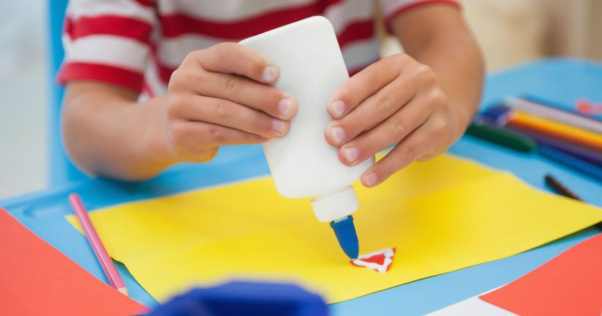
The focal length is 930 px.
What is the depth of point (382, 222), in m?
0.661
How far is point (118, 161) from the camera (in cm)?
74.5
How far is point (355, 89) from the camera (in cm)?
58.1
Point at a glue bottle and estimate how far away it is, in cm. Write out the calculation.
Pixel: (311, 120)
Edges: (294, 23), (350, 257)
Apparent span = √((350 - 294)² + (257 - 23)²) = 241 px
Physical span ≈ 14.6 cm
Distance from the camera = focal length · physical span / apparent span = 930 · 14.6 / 241 = 56.3 cm
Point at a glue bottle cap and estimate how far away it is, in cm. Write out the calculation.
Pixel: (335, 205)
Edges: (313, 212), (357, 197)
Apparent span = √((357 - 313)² + (212 - 197)²) = 46 px
Physical span ≈ 2.9 cm
Distance from the camera = focal length · physical span / apparent span = 930 · 2.9 / 46 = 58.6 cm
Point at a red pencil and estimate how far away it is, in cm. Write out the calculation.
Pixel: (97, 244)
Edges: (70, 193), (126, 294)
Apparent span = √((126 - 70)² + (294 - 193)²) = 115 px
Physical span ≈ 7.8 cm
Distance from the camera = focal length · physical span / apparent span = 930 · 7.8 / 115 = 63.1 cm
